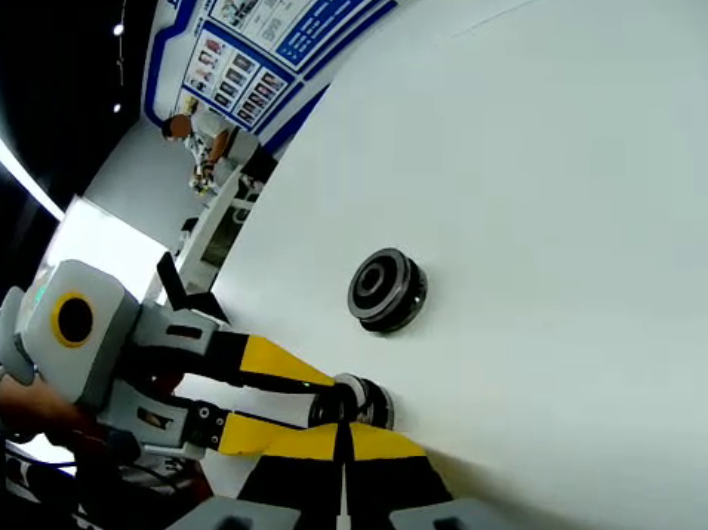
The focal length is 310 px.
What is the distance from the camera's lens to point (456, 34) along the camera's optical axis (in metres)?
0.319

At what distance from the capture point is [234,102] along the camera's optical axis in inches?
113.84

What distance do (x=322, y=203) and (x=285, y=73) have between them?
8.895 ft

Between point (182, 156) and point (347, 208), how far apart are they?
177.69 inches

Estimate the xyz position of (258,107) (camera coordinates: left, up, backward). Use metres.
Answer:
(0.986, 1.668, -2.889)

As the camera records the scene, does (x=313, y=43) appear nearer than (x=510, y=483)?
No

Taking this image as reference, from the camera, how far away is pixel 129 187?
3.425 meters

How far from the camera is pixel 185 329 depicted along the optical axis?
0.154 m

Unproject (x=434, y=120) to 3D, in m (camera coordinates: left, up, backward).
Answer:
(-0.070, 0.124, -0.243)

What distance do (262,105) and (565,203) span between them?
3.349 metres

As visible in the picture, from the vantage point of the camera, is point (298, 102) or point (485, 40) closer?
point (485, 40)

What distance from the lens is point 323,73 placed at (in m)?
2.308

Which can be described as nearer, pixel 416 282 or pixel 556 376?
pixel 556 376

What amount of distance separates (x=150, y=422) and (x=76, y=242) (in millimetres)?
4591

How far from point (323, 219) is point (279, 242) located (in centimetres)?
10.1

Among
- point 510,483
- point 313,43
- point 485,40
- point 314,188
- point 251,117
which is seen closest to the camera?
point 510,483

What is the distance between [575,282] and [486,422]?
0.207 ft

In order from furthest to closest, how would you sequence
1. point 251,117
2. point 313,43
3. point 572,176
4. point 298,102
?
point 251,117 > point 298,102 > point 313,43 > point 572,176

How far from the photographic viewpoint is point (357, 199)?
27.6 cm

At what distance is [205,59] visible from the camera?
92.99 inches

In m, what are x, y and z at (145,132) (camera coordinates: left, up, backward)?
(2.987, 1.968, -3.517)

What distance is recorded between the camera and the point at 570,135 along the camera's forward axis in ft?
0.415

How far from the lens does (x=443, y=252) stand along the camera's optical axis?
0.163 metres
